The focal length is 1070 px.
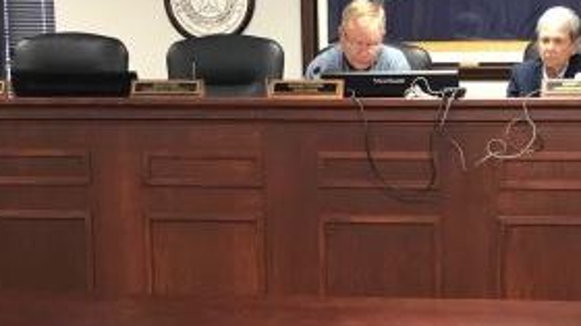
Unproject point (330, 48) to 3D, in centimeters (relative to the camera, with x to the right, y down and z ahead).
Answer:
(18, -49, 463)

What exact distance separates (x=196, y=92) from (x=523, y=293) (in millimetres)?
1256

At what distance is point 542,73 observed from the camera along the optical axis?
4155 millimetres

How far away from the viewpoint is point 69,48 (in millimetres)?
4574

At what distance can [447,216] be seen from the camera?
10.8 feet

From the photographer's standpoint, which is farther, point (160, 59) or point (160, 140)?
point (160, 59)

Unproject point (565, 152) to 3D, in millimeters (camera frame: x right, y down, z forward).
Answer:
(830, -33, 3185)

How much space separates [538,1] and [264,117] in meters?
2.66

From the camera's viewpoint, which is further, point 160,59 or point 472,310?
point 160,59

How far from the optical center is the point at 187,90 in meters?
3.64

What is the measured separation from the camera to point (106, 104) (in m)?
3.53

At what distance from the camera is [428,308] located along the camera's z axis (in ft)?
7.32

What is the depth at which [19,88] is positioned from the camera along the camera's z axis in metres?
3.72

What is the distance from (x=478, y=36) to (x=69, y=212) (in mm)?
2818

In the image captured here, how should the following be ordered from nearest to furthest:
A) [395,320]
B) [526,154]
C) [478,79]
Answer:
[395,320]
[526,154]
[478,79]

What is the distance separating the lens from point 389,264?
11.0 ft

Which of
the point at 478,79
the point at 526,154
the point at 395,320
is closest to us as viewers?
the point at 395,320

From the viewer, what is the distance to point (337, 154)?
133 inches

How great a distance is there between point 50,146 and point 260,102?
28.5 inches

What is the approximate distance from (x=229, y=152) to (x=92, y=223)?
0.51 meters

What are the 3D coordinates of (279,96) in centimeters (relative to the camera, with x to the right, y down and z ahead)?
(-3, -21, 349)

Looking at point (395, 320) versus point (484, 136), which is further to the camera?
point (484, 136)

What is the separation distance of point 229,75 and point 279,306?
2619 millimetres
